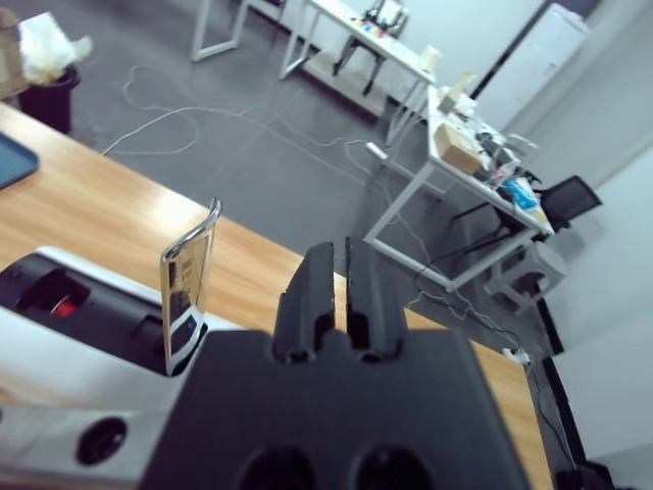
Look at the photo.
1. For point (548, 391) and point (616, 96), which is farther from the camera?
point (616, 96)
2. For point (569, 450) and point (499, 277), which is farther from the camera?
point (499, 277)
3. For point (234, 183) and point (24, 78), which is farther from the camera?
point (234, 183)
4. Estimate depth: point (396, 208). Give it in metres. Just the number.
1.79
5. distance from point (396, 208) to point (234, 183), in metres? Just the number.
1.01
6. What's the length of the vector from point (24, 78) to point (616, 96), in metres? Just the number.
4.45
